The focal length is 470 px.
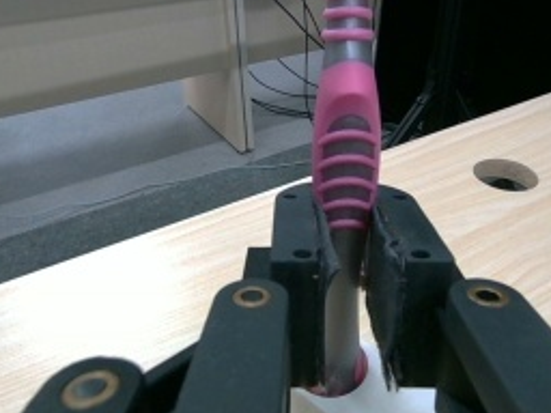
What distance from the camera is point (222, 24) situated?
141.4 centimetres

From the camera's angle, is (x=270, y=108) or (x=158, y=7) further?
(x=270, y=108)

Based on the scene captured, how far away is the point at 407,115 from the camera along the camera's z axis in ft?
4.543

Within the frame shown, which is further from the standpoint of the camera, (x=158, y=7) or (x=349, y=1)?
(x=158, y=7)

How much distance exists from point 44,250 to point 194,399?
4.642 feet

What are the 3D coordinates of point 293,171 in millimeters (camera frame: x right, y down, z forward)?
(64, -122, 1587)

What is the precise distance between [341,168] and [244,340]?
43 millimetres

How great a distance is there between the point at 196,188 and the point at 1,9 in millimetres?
700

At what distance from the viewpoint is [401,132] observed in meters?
1.393

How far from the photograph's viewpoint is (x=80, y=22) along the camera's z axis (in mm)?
1240

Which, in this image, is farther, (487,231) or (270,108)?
(270,108)

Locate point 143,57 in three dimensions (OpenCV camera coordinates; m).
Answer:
(-0.381, -0.434, 1.361)

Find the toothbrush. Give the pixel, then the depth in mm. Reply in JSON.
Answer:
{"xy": [343, 147], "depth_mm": 92}

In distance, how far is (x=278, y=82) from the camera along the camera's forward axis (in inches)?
78.67

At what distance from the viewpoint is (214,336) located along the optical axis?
0.208 ft

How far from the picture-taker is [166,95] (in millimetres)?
2183

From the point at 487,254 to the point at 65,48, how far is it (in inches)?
50.28

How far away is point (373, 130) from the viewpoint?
0.301ft
